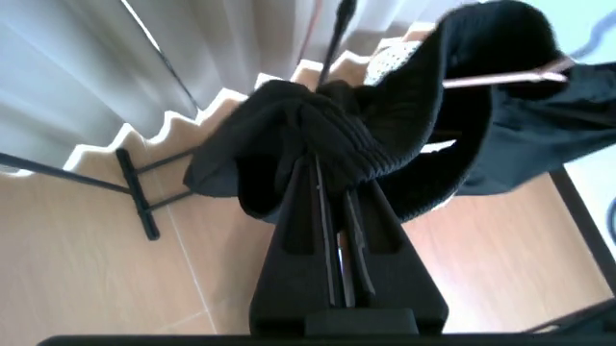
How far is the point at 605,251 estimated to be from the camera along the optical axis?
1299mm

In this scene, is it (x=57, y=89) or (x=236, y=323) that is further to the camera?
(x=236, y=323)

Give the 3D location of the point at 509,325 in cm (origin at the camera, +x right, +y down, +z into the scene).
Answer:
(83.9, 62.1, 127.1)

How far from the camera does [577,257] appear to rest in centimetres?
136.5

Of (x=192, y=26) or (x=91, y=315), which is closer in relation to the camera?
(x=192, y=26)

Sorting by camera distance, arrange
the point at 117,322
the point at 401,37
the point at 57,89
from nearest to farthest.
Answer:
the point at 57,89 < the point at 117,322 < the point at 401,37

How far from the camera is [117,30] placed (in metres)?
0.795

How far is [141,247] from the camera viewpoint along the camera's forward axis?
4.122ft

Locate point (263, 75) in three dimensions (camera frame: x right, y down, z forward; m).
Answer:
(-0.177, -0.430, 1.390)

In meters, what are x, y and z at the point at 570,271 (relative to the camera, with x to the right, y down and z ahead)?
(1.153, 0.426, 1.350)

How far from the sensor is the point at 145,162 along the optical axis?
4.373ft

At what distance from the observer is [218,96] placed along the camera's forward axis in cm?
139.1

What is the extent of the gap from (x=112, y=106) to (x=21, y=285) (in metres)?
0.792

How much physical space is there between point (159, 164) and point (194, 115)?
25.5 cm

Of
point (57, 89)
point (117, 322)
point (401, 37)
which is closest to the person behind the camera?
point (57, 89)

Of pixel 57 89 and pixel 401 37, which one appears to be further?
pixel 401 37

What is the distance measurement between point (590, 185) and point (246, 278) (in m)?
1.469

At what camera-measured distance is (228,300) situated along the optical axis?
1.226m

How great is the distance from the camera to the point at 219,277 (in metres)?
1.248

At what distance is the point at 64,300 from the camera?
1.186m

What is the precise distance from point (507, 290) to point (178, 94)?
154.0 centimetres

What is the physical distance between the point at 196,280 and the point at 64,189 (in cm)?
65.9

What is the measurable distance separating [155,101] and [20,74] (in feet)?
1.467
